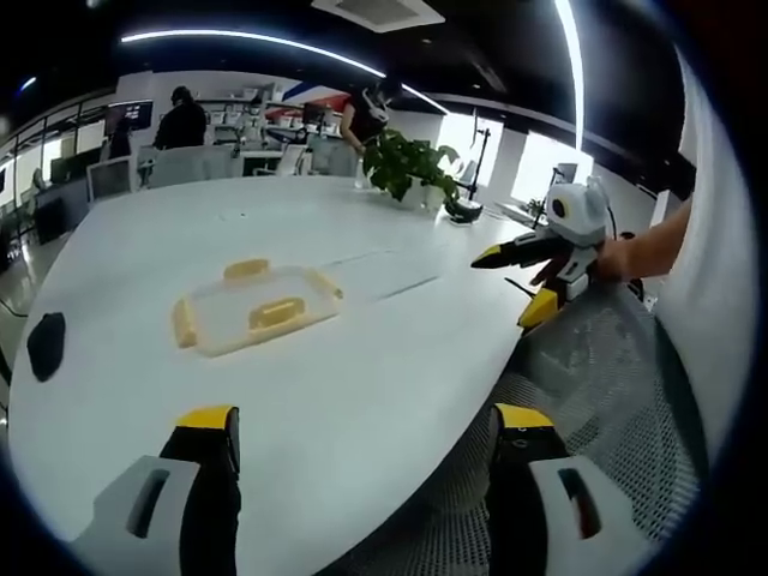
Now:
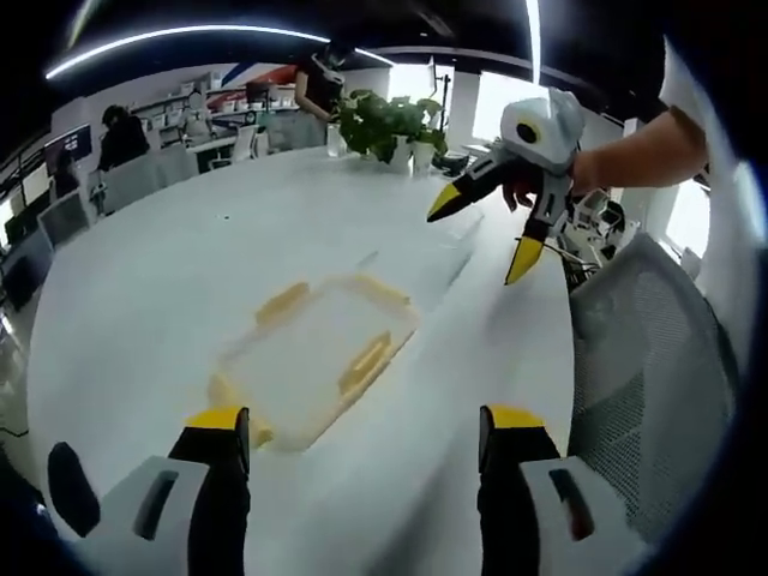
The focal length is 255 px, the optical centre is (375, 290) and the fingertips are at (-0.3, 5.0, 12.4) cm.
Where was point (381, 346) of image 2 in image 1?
[291, 305]
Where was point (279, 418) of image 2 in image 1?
[207, 337]
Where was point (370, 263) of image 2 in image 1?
[331, 267]
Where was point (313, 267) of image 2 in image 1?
[287, 259]
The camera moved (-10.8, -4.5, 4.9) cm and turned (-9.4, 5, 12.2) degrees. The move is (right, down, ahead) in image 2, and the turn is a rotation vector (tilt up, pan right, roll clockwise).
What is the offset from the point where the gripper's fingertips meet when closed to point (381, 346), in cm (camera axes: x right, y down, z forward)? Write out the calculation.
Same point in image 1: (291, 305)
Lens distortion: small
Without the rotation = (291, 305) rotated by (9.4, -5, -12.2) degrees = (267, 284)
Parallax in x = 267 - 381 = -114 px
Pixels from centre = 267 - 375 = -108 px
Depth = (focal length · move right - pixels from centre · move ahead) / parallax = (255 · (-10.8) - (-108) · 4.9) / (-114) = (-2754 - (-529.2)) / (-114) = -2224.8 / (-114) = 19.5 cm
Right of the camera = (x - centre x) · depth / focal length = (381 - 375) · 19.5 / 255 = 0.5 cm
Down from the camera = (y - centre y) · depth / focal length = (346 - 290) · 19.5 / 255 = 4.3 cm
From the fingertips = (right, down, depth) - fingertips = (0.5, 4.3, 19.5) - (-0.3, 5.0, 12.4) = (0.8, -0.7, 7.1) cm
If I closed now, would that point be between the fingertips? no
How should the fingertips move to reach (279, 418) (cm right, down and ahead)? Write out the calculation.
Same point in image 1: (207, 337)
Lens distortion: too large to triangulate
Depth by eye ≈ 15.9 cm
Right of the camera ≈ -7.0 cm
Down from the camera ≈ 9.3 cm
From the fingertips = (right, down, depth) - fingertips = (-7.0, 9.3, 15.9) - (-0.3, 5.0, 12.4) = (-6.7, 4.3, 3.5) cm
If I closed now, would that point be between the fingertips? no
